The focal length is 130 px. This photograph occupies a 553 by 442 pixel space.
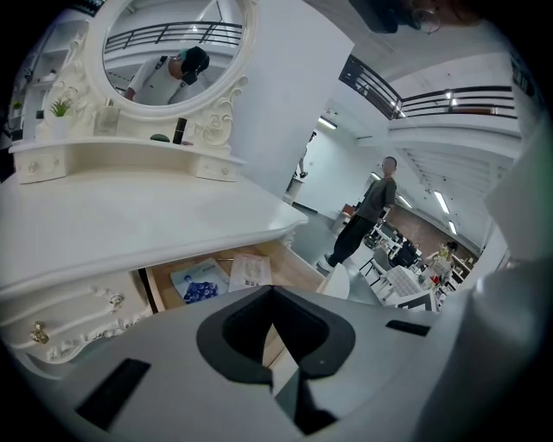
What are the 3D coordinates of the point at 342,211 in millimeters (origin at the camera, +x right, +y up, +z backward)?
(2109, 314, -3789)

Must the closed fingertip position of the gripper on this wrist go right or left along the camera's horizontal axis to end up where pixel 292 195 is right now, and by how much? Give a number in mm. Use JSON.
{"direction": "right", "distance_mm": 429}

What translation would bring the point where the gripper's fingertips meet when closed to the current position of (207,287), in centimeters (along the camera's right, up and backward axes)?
(-14.6, -8.3, -12.5)

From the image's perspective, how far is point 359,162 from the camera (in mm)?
3289

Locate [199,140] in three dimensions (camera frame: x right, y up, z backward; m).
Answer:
(-0.274, 0.294, -0.388)

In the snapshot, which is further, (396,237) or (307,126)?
(396,237)

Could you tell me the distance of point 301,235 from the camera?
7.580ft

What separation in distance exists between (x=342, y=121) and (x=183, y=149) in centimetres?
367.1

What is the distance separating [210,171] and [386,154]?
14.519 ft

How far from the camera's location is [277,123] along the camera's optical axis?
25.94 inches

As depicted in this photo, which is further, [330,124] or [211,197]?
[330,124]

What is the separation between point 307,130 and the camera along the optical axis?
2.327 feet

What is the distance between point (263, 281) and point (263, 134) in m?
0.756

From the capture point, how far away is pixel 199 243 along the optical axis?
6.60 inches

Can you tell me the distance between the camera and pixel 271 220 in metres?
0.320

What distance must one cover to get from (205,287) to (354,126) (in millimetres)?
3849

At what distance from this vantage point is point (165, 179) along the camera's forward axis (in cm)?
28.1

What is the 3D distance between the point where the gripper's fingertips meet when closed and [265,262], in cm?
27.1

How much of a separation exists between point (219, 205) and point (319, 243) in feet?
7.685

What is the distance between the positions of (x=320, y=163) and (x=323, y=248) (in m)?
2.364

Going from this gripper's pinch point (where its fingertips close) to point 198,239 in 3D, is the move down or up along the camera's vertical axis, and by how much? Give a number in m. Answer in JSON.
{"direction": "up", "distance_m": 0.027}

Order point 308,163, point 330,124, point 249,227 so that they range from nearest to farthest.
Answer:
1. point 249,227
2. point 330,124
3. point 308,163

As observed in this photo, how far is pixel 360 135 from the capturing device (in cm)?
276.7

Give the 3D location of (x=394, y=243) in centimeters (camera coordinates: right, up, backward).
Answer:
(397.8, -73.2, -341.3)

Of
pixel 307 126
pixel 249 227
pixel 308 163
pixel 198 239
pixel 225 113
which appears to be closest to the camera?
pixel 198 239

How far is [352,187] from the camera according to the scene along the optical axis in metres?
3.606

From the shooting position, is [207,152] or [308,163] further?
[308,163]
